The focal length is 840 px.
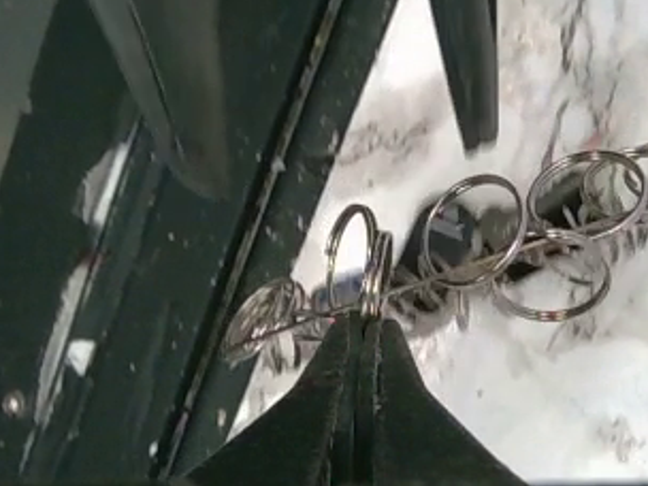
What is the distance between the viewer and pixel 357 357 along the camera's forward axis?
125 mm

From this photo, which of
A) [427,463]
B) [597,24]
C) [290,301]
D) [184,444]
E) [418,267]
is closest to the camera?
[427,463]

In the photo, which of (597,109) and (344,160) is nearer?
(597,109)

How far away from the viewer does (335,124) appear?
33.6 cm

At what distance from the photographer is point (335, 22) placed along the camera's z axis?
13.13 inches

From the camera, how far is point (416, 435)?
0.092 m

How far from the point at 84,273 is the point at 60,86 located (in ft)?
0.279

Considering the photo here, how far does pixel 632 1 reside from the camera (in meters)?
0.283

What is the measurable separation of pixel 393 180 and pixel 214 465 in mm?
243

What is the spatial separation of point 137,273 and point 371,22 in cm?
15.0

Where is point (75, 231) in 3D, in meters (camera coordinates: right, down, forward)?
(-0.110, -0.005, 0.386)

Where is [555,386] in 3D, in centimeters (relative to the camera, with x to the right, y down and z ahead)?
(8.4, 5.2, 30.0)

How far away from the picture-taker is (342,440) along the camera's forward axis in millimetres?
93

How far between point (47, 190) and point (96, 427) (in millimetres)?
109

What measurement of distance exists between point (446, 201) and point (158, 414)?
16.2 cm

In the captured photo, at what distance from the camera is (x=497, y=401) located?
1.014ft

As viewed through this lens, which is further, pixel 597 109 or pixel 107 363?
pixel 107 363

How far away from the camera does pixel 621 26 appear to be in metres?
0.285

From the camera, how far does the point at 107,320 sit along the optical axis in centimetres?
38.4

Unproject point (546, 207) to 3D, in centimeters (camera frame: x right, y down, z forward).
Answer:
(8.1, -1.3, 29.7)

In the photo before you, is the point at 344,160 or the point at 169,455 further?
the point at 169,455

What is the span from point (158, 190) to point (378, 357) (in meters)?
0.261

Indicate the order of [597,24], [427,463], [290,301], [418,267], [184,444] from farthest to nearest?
[184,444] → [290,301] → [418,267] → [597,24] → [427,463]
